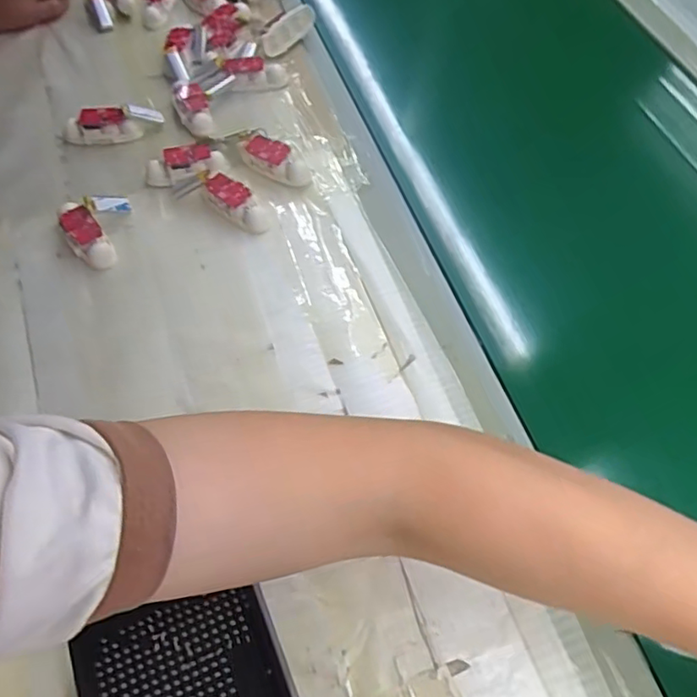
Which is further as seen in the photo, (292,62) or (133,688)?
(292,62)

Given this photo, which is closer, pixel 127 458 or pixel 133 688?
pixel 127 458

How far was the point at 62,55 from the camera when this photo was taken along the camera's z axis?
24.81 inches

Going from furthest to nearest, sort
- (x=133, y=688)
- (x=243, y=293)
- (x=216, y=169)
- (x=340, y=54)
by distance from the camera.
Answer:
(x=340, y=54)
(x=216, y=169)
(x=243, y=293)
(x=133, y=688)

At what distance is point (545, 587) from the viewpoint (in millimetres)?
230

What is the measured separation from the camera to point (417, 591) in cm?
32.1

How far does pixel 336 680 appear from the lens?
300mm

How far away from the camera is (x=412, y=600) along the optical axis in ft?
1.05

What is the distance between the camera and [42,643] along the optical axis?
7.27 inches

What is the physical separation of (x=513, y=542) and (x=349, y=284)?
0.25 meters

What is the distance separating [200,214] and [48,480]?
12.88 inches

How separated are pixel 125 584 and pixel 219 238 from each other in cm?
31.9

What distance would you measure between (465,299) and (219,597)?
252mm

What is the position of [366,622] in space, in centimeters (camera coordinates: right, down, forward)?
(1.0, 14.5, 31.4)

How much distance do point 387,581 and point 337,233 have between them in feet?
0.81

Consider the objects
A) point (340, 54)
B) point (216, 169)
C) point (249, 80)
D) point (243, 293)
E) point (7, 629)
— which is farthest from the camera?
point (340, 54)

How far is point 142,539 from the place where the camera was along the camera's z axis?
0.602 feet

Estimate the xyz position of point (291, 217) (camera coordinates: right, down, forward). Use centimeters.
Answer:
(-4.6, -10.4, 47.4)

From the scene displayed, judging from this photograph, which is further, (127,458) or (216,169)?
(216,169)

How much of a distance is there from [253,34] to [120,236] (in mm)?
269

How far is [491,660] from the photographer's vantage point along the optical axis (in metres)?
0.30

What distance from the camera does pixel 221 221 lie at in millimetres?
464

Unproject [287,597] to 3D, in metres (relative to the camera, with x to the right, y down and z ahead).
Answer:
(-0.033, 0.134, 0.321)
